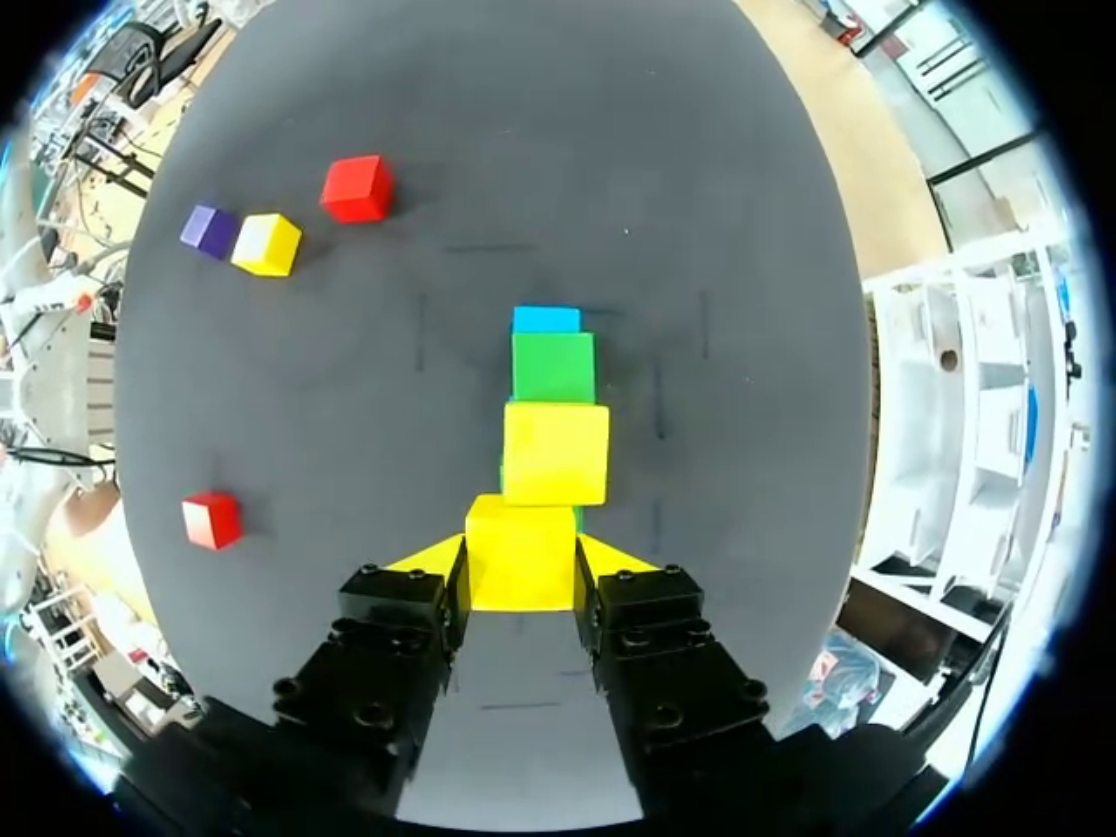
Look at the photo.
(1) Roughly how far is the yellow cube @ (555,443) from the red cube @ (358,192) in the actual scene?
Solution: 166 mm.
